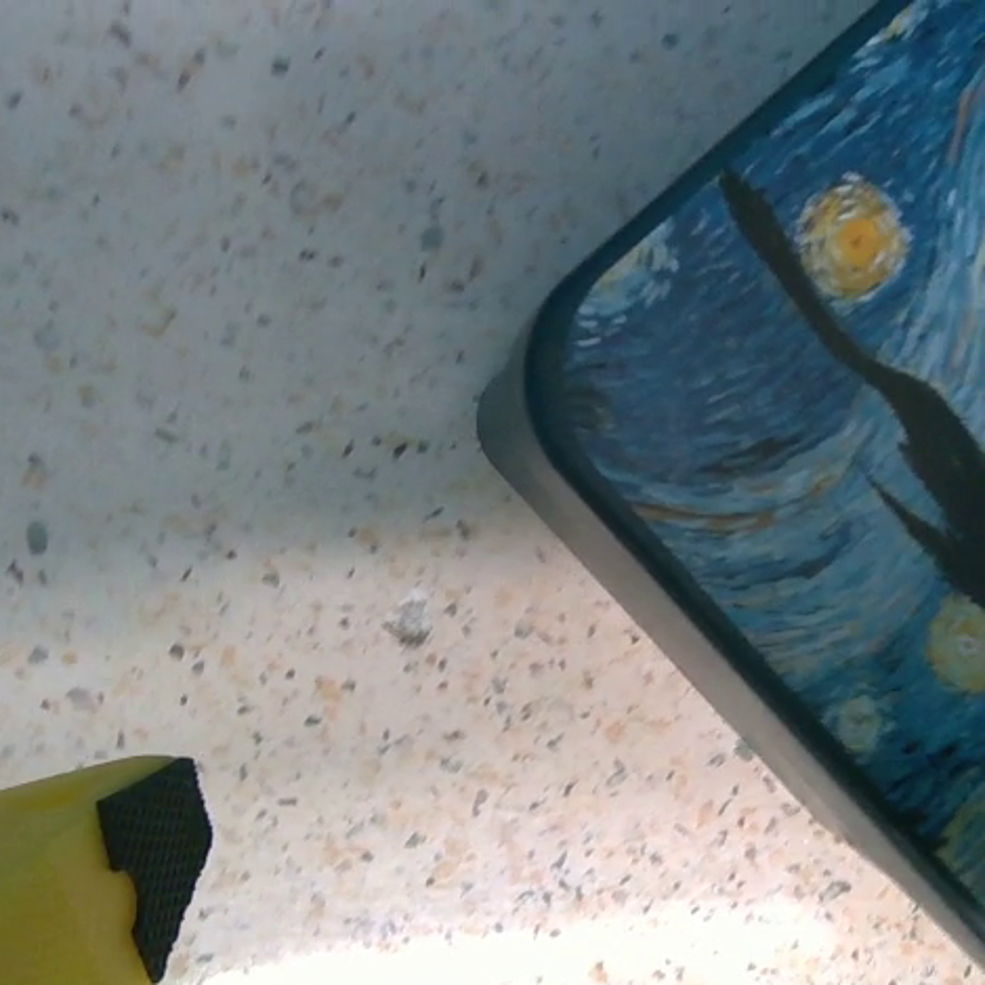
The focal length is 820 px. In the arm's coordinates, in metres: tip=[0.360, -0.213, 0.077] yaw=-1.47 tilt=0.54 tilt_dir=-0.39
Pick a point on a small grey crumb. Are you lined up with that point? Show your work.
Small grey crumb: pixel (412, 616)
Going straight down, the gripper lands at: (511, 683)
Error right in the picture: about -0.018 m
Error up in the picture: about 0.013 m
Picture right, in the arm's axes = (cos(yaw), sin(yaw)) = (cos(-1.47), sin(-1.47)) = (0.101, -0.995)
Picture up, in the arm's axes = (-sin(yaw), cos(yaw)) = (0.995, 0.101)
Move = error right * picture right + error up * picture up = -0.018 * (0.101, -0.995) + 0.013 * (0.995, 0.101) = (0.011, 0.019) m
Target = tip + move = (0.360, -0.213) + (0.011, 0.019) = (0.371, -0.194) m
Length of the move = sqrt(0.011^2 + 0.019^2) = 0.022 m
Lined up (within 0.02 m)? 0.022 >= 0.02, so no
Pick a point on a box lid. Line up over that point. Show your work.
Box lid: pixel (927, 421)
Going straight down, the gripper lands at: (511, 683)
Error right in the picture: about 0.037 m
Error up in the picture: about 0.044 m
Picture right, in the arm's axes = (cos(yaw), sin(yaw)) = (cos(-1.47), sin(-1.47)) = (0.101, -0.995)
Picture up, in the arm's axes = (-sin(yaw), cos(yaw)) = (0.995, 0.101)
Move = error right * picture right + error up * picture up = 0.037 * (0.101, -0.995) + 0.044 * (0.995, 0.101) = (0.048, -0.032) m
Target = tip + move = (0.360, -0.213) + (0.048, -0.032) = (0.408, -0.245) m
Length of the move = sqrt(0.048^2 + (-0.032)^2) = 0.058 m
Lined up already (within 0.02 m)? 0.058 >= 0.02, so no
